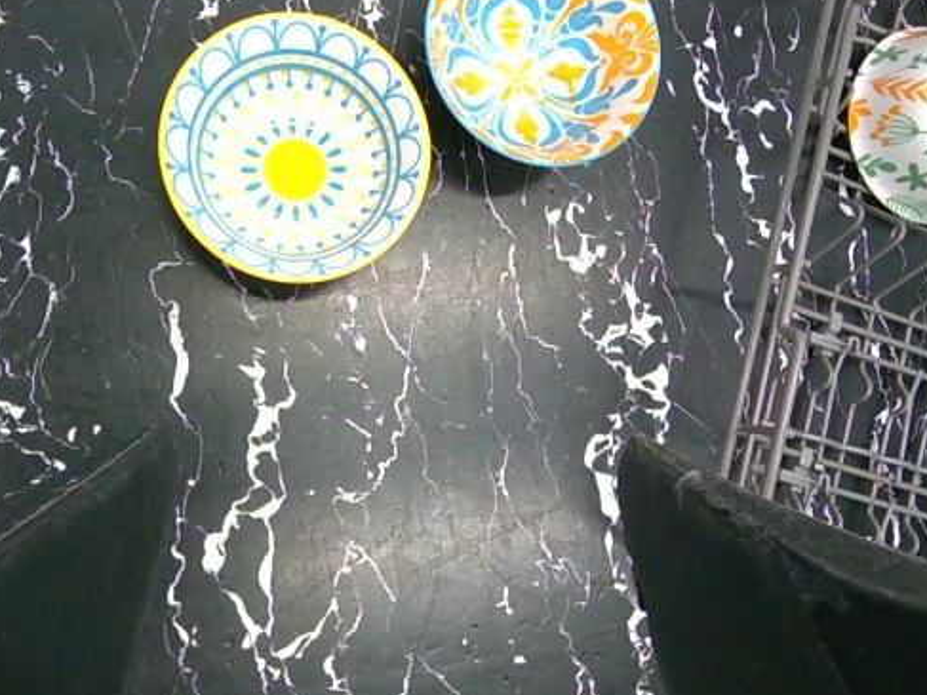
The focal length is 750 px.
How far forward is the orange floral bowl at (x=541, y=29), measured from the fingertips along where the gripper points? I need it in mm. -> roughly 313 mm
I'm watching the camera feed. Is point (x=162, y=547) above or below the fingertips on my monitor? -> below
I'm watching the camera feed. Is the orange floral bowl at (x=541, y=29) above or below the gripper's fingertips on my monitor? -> above
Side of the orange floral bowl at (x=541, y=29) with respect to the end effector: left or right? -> right
